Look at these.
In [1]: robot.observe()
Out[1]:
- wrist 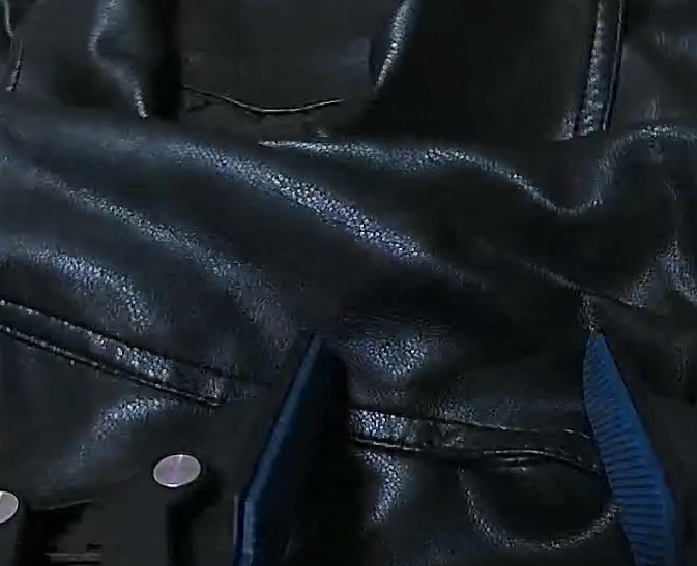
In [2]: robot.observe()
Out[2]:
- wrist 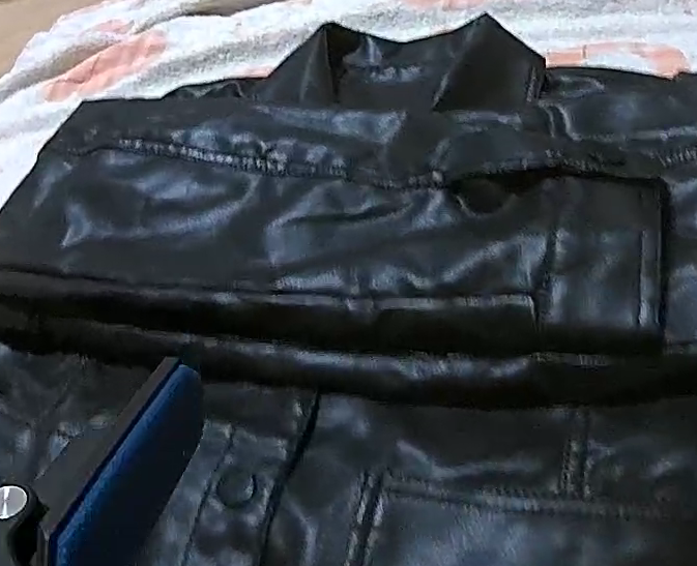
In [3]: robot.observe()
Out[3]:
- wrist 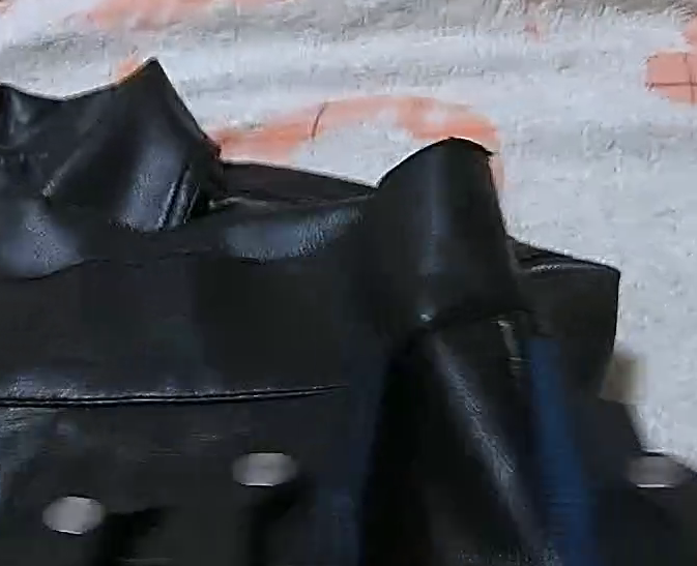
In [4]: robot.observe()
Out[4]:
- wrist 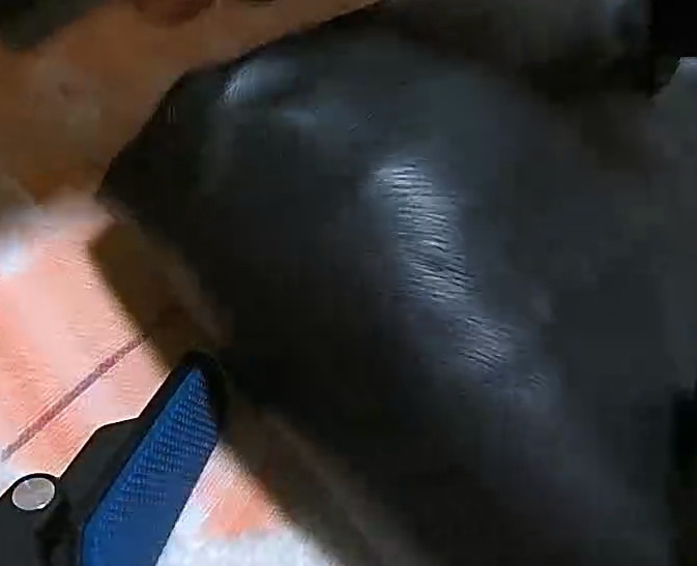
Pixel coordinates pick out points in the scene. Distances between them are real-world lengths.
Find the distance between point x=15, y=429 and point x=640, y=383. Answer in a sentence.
I'd say 0.115 m.

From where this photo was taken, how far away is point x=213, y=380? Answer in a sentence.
That's 0.116 m.

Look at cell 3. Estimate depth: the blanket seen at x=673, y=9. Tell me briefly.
Depth: 0.254 m.

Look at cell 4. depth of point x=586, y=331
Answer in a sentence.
The depth is 0.108 m.

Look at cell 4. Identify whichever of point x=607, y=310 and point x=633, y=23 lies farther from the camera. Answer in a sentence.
The farther one is point x=633, y=23.

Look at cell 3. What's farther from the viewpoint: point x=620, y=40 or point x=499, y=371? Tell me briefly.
Farther: point x=620, y=40

